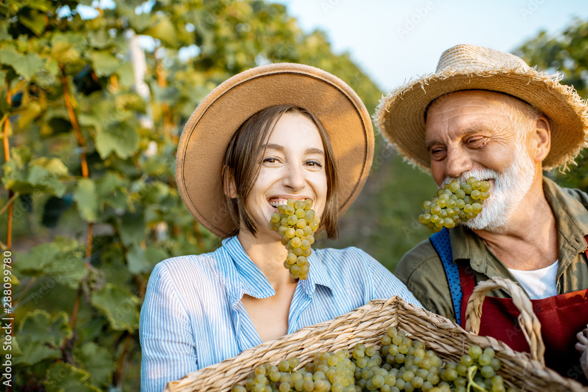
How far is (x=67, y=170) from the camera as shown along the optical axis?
2.61 metres

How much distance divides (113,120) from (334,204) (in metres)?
1.55

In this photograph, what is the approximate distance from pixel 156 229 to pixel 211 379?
233 cm

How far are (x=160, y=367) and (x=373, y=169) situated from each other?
12.0m

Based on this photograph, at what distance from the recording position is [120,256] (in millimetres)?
2911

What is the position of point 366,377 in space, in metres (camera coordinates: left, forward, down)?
(-0.26, 1.48, 0.66)

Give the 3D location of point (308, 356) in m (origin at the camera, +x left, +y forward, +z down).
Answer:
(-0.05, 1.54, 0.61)

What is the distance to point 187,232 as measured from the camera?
12.6ft

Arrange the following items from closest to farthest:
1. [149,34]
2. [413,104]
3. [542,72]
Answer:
[542,72] < [413,104] < [149,34]

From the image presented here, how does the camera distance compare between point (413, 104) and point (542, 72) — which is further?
point (413, 104)

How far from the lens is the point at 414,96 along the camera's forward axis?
2.27 m

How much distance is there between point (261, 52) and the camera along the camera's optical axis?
5.49m

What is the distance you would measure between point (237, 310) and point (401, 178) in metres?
10.4

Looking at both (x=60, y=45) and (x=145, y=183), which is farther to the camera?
(x=145, y=183)

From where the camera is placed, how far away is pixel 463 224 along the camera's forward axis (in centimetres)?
229

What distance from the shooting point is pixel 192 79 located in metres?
3.86

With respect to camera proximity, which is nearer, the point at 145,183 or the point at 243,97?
the point at 243,97

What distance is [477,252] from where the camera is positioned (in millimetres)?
2169

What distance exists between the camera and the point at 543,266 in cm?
217

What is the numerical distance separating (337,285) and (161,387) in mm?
897

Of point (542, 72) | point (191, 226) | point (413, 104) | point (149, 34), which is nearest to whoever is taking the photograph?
point (542, 72)

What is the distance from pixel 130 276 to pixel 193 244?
0.64 metres

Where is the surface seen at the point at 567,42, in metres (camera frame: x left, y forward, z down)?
(-2.87, 4.28, -1.62)
